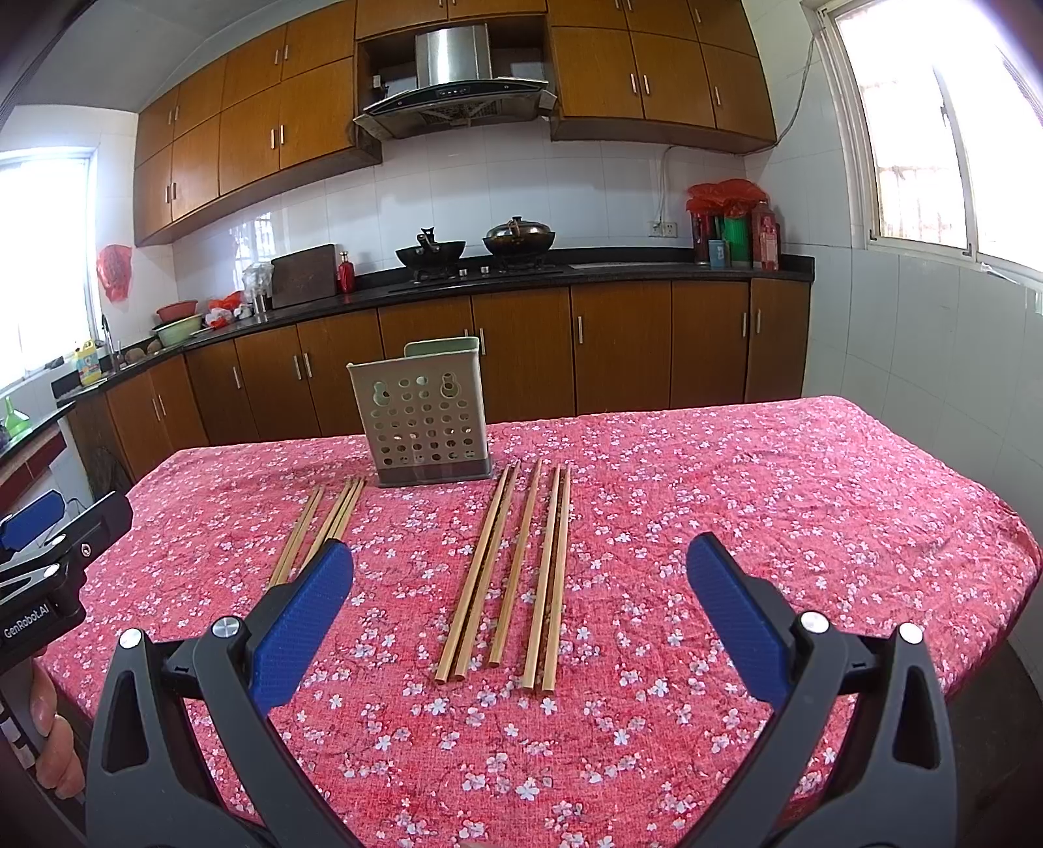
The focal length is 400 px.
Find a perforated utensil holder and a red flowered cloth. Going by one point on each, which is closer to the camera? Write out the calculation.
Perforated utensil holder: pixel (422, 410), depth ≈ 40.2 cm
Red flowered cloth: pixel (820, 501), depth ≈ 32.0 cm
Compare the depths: 32.0 < 40.2
Answer: red flowered cloth
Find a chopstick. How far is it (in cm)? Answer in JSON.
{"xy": [534, 481], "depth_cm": 41.5}
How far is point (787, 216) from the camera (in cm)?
151.6
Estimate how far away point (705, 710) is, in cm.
17.2
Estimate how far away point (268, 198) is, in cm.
176.4
